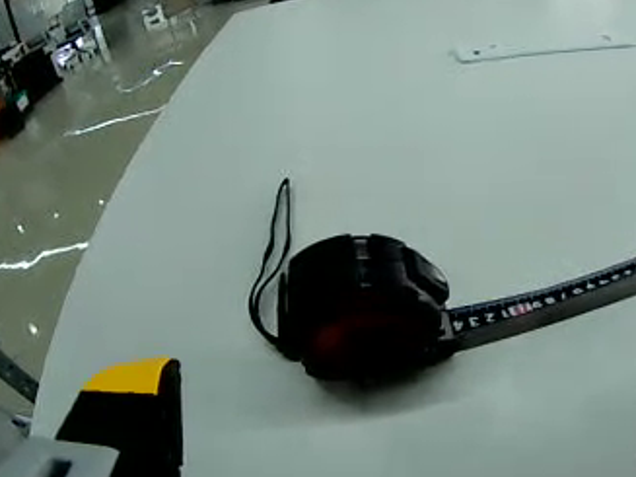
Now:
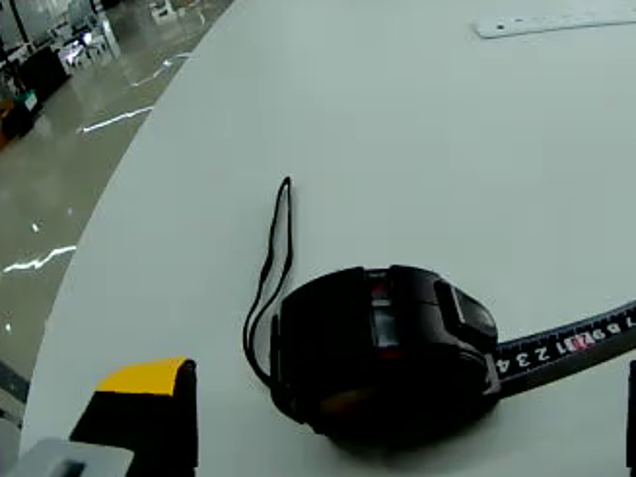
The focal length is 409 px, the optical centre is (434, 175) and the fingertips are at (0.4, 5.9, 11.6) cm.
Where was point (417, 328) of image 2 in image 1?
[388, 276]
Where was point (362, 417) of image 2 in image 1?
[346, 352]
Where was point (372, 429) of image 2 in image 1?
[353, 367]
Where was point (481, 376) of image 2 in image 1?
[436, 323]
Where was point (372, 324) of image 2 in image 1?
[356, 272]
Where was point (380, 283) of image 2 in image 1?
[362, 246]
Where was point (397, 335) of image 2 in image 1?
[372, 280]
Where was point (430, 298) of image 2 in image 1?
[398, 257]
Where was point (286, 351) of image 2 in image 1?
[295, 293]
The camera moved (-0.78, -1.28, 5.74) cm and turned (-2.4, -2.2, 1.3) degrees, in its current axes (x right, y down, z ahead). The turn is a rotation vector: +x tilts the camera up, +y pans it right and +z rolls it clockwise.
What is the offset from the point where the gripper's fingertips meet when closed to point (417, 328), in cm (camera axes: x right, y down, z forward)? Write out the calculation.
In image 1: (388, 276)
Lens distortion: too large to triangulate
Estimated depth ~ 13.1 cm
Right of the camera ~ -0.6 cm
Down from the camera ~ 5.2 cm
Offset = (right, down, depth) - fingertips = (-0.6, 5.2, 13.1) - (0.4, 5.9, 11.6) = (-1.0, -0.7, 1.5) cm
If I closed now, would that point be between the fingertips? no
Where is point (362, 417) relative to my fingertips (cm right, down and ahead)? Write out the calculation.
In image 1: (346, 352)
Lens distortion: too large to triangulate
Estimated depth ~ 14.4 cm
Right of the camera ~ -2.9 cm
Down from the camera ~ 9.9 cm
Offset = (right, down, depth) - fingertips = (-2.9, 9.9, 14.4) - (0.4, 5.9, 11.6) = (-3.3, 4.0, 2.8) cm
If I closed now, would that point be between the fingertips? no
